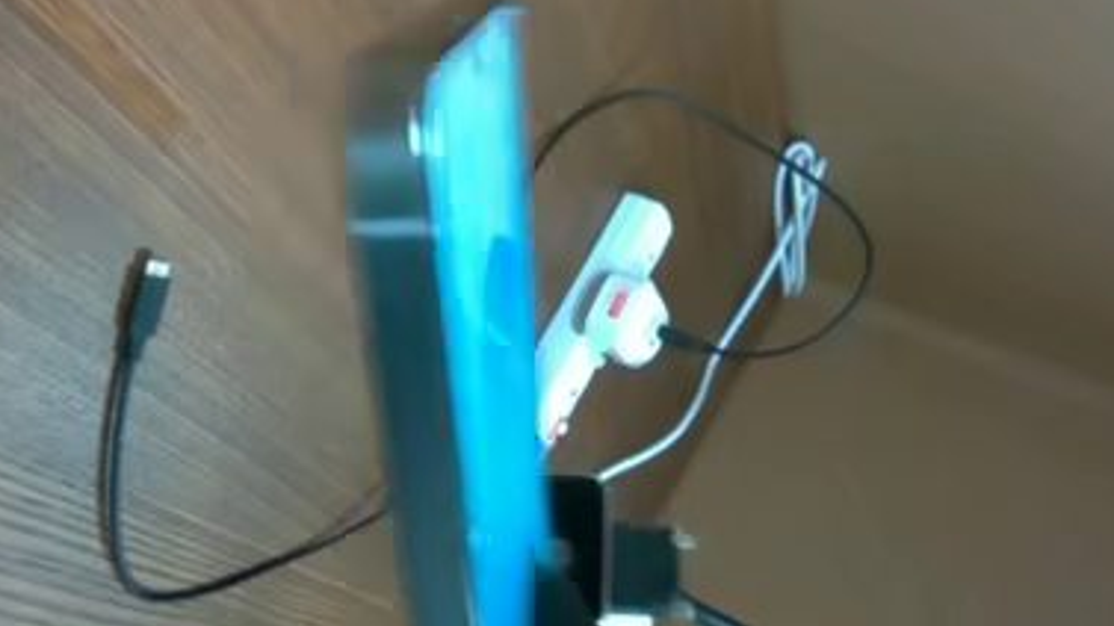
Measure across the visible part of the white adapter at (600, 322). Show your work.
Physical size ≈ 6.8 cm
Edges: (561, 300), (654, 353)
Apparent size = √((654 − 561)² + (353 − 300)²) = 107 px
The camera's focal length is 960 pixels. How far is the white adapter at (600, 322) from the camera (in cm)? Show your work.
Depth = focal length × physical size / apparent size = 960 × 6.8 / 107 = 61.0 cm
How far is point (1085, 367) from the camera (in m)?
0.89
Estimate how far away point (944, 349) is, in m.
0.95
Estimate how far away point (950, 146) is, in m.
0.73
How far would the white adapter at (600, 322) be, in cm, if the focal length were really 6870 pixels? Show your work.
Depth = focal length × physical size / apparent size = 6870 × 6.8 / 107 = 436.6 cm
